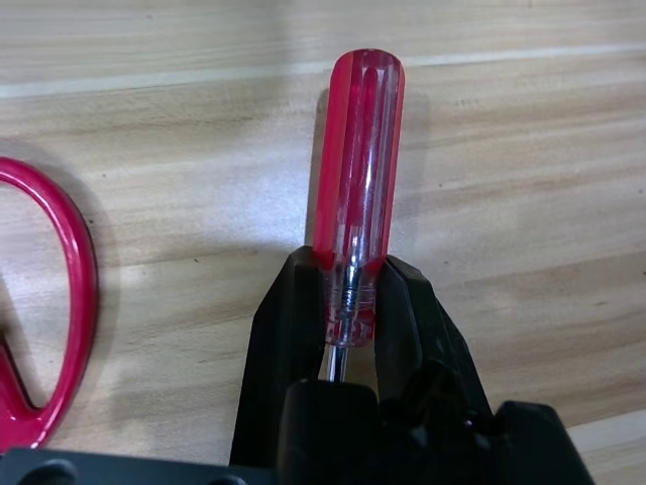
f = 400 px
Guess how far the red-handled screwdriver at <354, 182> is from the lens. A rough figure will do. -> From where the picture was taken, the red-handled screwdriver at <354, 182> is about 11 cm away.
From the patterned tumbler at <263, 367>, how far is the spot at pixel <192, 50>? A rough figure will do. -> There isn't a patterned tumbler in this view.
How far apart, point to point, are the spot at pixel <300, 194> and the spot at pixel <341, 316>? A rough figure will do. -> Straight-line distance, the spot at pixel <300, 194> to the spot at pixel <341, 316>: 4 cm.
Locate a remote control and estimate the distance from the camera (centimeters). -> I don't see the remote control anywhere in the frame.
